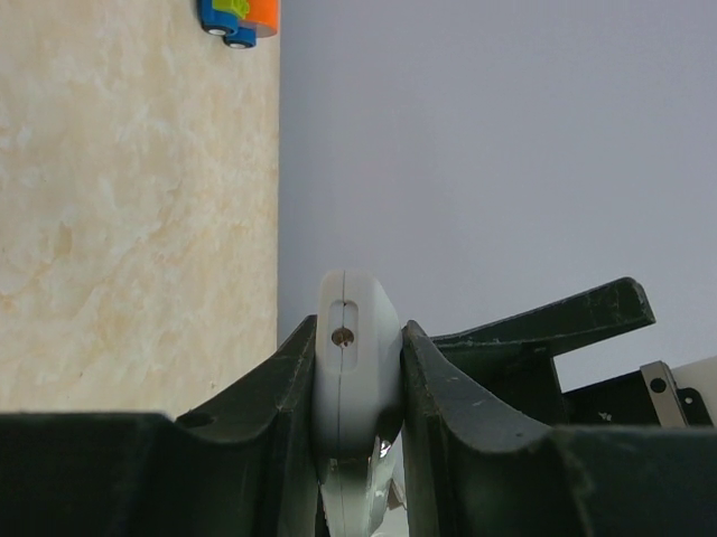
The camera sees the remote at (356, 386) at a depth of 10.7 cm.
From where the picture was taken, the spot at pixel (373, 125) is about 73.7 cm away.
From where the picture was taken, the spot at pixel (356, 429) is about 10.6 cm away.
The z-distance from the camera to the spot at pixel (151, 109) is 37.9 cm.
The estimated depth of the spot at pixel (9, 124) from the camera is 25.4 cm.
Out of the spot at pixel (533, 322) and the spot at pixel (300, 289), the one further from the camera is the spot at pixel (300, 289).
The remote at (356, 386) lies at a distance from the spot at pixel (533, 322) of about 13.0 cm.
